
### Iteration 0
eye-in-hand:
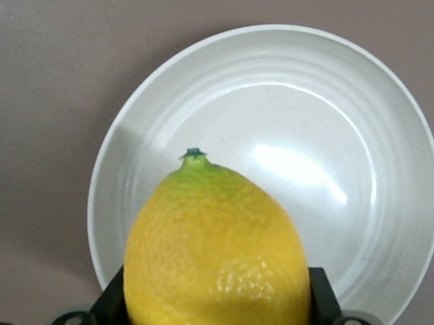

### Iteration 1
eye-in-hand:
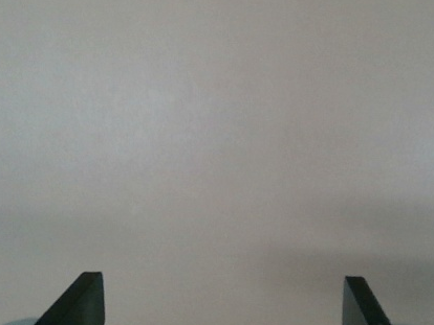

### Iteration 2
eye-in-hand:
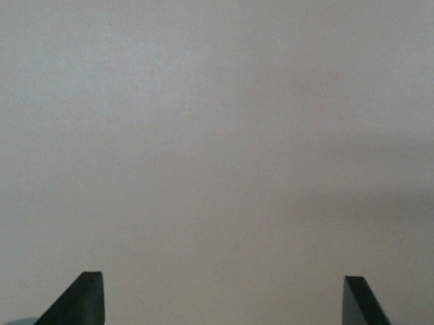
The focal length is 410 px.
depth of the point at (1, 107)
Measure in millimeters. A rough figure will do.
~608 millimetres
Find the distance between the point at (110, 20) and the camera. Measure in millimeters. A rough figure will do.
~575 millimetres
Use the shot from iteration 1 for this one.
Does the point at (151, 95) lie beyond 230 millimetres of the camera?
yes
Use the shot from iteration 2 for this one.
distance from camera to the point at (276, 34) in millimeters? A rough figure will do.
~555 millimetres
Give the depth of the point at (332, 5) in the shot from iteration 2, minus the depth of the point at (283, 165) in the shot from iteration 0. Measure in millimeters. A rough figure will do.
308 millimetres
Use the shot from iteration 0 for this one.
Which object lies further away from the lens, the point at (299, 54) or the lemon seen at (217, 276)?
the point at (299, 54)
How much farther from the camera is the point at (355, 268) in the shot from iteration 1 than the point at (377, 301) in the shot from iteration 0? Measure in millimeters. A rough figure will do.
183 millimetres
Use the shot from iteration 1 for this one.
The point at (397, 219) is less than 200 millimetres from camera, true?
no
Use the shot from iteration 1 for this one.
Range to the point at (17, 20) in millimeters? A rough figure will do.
~456 millimetres
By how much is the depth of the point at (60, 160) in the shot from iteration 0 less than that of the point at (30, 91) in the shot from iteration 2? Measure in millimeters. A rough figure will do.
381 millimetres
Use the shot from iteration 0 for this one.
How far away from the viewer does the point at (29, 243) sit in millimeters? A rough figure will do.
~223 millimetres
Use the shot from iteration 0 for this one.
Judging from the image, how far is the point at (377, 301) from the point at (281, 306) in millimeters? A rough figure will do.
~151 millimetres
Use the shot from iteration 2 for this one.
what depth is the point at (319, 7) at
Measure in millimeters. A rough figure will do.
~543 millimetres
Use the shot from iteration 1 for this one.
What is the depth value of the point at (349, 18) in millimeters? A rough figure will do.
~420 millimetres
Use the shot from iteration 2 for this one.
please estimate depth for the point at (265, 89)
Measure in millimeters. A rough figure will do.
~567 millimetres
